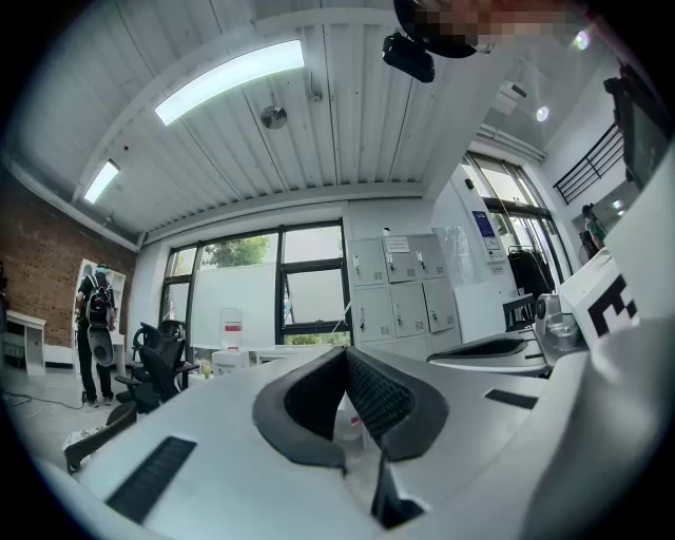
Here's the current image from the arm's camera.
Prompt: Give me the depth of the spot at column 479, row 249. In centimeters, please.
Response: The spot at column 479, row 249 sits about 179.9 cm away.

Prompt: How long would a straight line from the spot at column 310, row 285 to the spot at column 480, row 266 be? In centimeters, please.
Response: I'd say 232.3 cm.

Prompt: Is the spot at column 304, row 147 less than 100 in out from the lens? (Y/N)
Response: Y

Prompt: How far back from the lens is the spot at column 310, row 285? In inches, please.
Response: 85.0 in from the camera.

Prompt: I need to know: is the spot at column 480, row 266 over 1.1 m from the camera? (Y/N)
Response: Y

